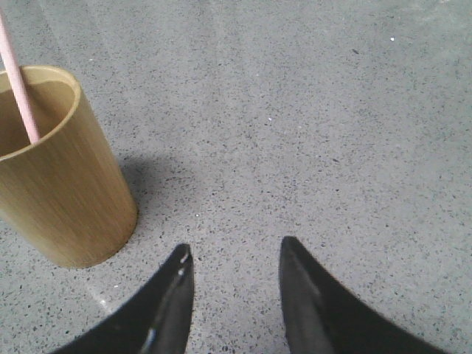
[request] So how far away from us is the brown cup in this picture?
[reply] 21.5 cm
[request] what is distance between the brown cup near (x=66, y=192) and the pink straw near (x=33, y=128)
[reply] 5.4 cm
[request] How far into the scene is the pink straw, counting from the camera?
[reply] 23.6 cm
